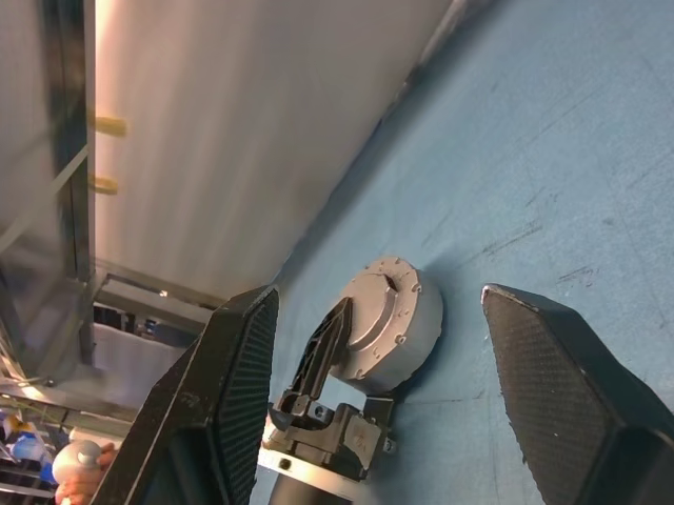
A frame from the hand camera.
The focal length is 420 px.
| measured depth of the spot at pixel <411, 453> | 24.7 cm |
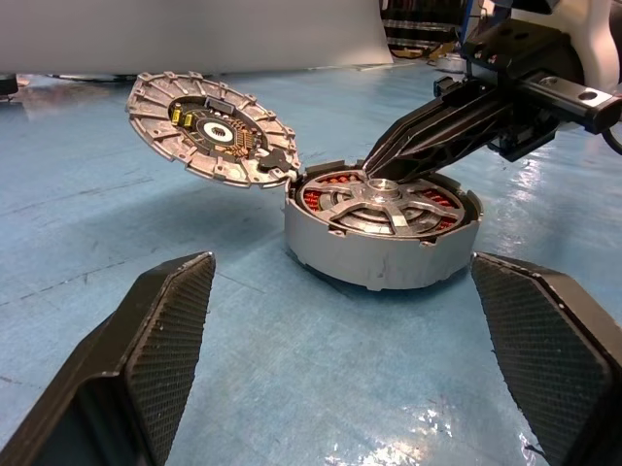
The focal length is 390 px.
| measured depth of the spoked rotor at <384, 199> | 18.1 cm |
